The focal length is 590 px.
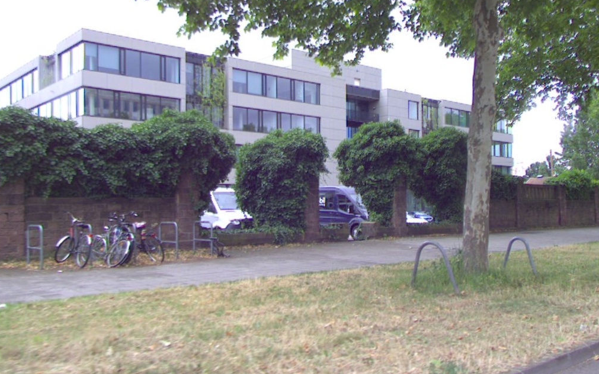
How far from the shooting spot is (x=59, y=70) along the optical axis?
53.8 meters

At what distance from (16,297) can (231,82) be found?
171 ft

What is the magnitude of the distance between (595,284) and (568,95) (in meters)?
21.2

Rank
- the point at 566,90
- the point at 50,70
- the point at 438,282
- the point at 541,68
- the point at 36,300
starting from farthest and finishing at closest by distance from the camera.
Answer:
the point at 50,70, the point at 566,90, the point at 541,68, the point at 438,282, the point at 36,300

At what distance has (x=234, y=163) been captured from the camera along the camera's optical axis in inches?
798

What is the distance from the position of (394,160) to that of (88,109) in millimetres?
36190

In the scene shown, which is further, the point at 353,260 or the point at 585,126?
the point at 585,126

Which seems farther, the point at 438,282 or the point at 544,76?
the point at 544,76

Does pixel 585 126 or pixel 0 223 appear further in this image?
pixel 585 126

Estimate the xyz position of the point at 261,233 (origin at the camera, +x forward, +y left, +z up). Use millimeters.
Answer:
(18085, 1174, -1381)

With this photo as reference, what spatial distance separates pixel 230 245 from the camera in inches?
681

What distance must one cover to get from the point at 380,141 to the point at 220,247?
815cm

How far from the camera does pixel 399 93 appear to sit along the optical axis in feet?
253

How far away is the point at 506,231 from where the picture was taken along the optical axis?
26398 mm

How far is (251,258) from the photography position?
14325 mm

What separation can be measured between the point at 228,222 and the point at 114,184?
7257mm

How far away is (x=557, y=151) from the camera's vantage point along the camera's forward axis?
73.1 metres

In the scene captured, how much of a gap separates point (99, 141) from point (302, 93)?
5292cm

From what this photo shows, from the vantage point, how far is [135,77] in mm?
52474

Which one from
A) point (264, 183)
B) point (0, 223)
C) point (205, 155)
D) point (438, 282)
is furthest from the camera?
point (264, 183)

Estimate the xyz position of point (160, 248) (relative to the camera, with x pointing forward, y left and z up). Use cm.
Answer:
(1465, 348, -149)

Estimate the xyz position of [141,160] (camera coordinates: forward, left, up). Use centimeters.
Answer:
(1530, 414, 67)

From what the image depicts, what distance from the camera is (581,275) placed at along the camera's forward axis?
35.3ft
